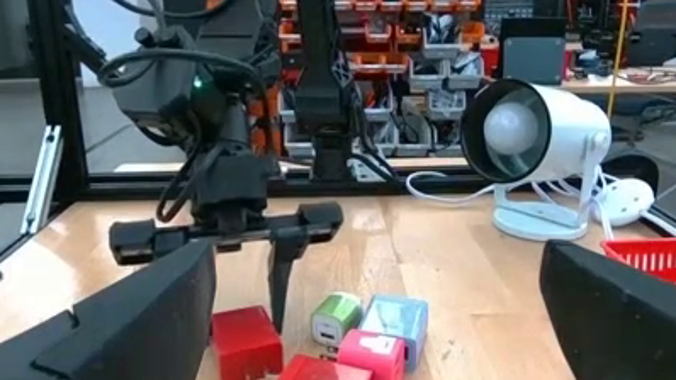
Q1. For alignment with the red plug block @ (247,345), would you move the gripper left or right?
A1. Left.

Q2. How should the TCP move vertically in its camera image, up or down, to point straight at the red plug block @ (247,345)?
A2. Down.

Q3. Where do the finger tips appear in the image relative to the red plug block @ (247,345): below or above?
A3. Above.

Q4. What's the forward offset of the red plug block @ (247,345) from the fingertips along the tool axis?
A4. 213mm.

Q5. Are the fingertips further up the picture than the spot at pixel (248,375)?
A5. Yes.

